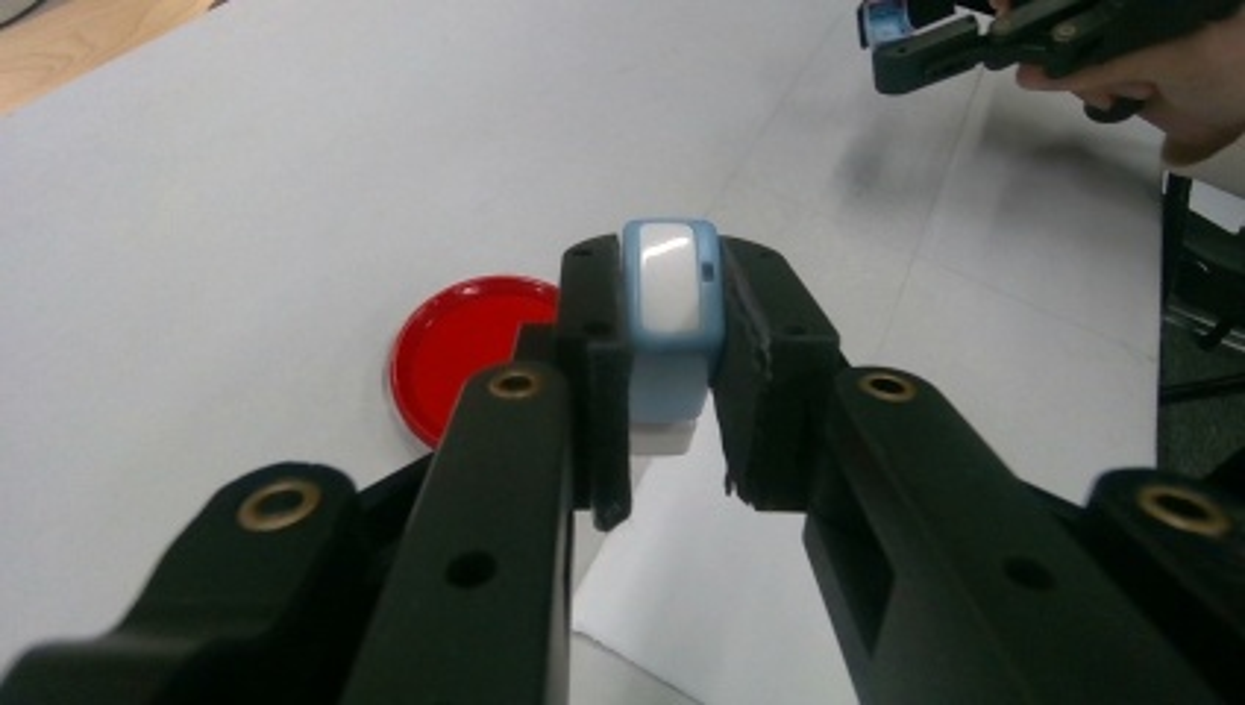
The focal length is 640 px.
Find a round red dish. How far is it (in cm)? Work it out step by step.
Pixel: (459, 330)
Endpoints: (399, 407), (519, 277)
Apparent size = sqrt((519 - 399)**2 + (407 - 277)**2) = 177 px
Actual size ~ 6.5 cm
Distance = focal length * actual size / apparent size = 640 * 6.5 / 177 = 23.5 cm
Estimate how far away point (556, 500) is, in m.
0.061
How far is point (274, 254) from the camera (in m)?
0.257
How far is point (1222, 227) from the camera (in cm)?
73.7
